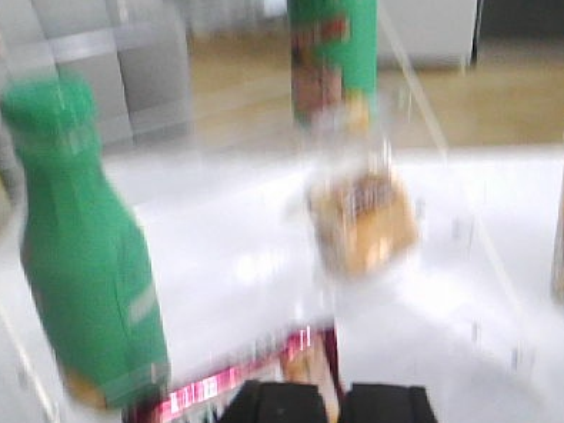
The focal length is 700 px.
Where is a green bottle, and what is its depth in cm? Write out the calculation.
Location: (84, 256)
Endpoints: (28, 80), (132, 403)
Size in pixels = sqrt((132 - 28)**2 + (403 - 80)**2) = 339 px
True size ~ 18.9 cm
Depth = focal length * true size / size in pixels = 700 * 18.9 / 339 = 39.0 cm
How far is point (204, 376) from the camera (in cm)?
42.1
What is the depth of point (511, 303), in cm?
67.4
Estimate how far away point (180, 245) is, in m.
0.764
